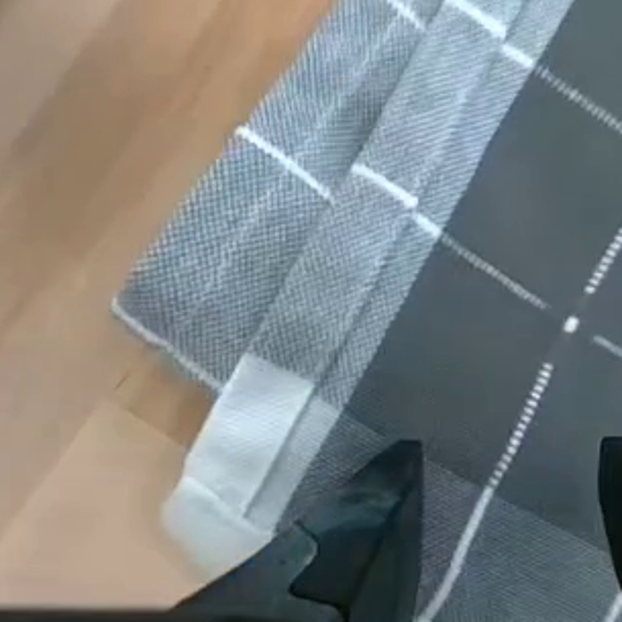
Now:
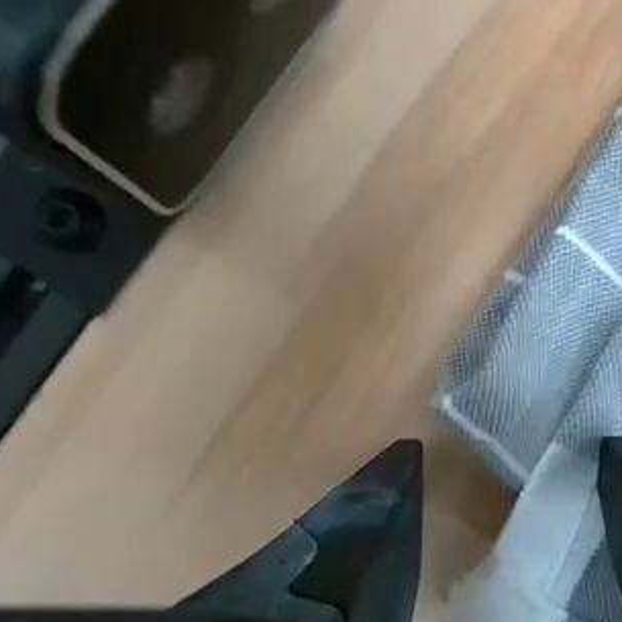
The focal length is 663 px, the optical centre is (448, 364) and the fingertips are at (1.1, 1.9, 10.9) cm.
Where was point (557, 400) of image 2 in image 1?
[252, 308]
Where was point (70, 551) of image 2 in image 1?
out of view
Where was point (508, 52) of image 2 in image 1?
out of view
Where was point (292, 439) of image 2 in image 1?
out of view
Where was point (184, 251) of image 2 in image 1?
out of view
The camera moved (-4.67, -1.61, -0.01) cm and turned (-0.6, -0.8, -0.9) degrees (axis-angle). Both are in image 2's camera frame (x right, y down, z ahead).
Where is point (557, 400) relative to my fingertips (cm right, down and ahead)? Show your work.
Match in image 1: (252, 308)
Lens distortion: small
Corrected for the turn = (252, 308) rotated by (0.6, 0.8, 0.9) degrees = (263, 298)
Disparity in x = 263 - 557 = -294 px
Pixels from centre = 263 - 448 = -185 px
Depth = (focal length * move right - pixels from centre * move ahead) / disparity = (663 * (-4.67) - (-185) * (-0.01)) / (-294) = (-3096.21 - 1.85) / (-294) = -3098.06 / (-294) = 10.5 cm
Right of the camera = (x - centre x) * depth / focal length = (557 - 448) * 10.5 / 663 = 1.7 cm
Down from the camera = (y - centre y) * depth / focal length = (400 - 364) * 10.5 / 663 = 0.6 cm
From the fingertips = (right, down, depth) - fingertips = (1.7, 0.6, 10.5) - (1.1, 1.9, 10.9) = (0.6, -1.3, -0.4) cm
If I closed now, would that point be between the fingertips? maybe
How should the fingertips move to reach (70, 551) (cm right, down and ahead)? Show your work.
Match in image 1: out of view, so can't triangulate
Depth by eye ≈ 10.0 cm
Right of the camera = (x - centre x) * depth / focal length = (70 - 448) * 10.0 / 663 = -5.7 cm
Down from the camera = (y - centre y) * depth / focal length = (551 - 364) * 10.0 / 663 = 2.8 cm
From the fingertips = (right, down, depth) - fingertips = (-5.7, 2.8, 10.0) - (1.1, 1.9, 10.9) = (-6.8, 0.9, -0.9) cm
If I closed now, would that point be between the fingertips? no
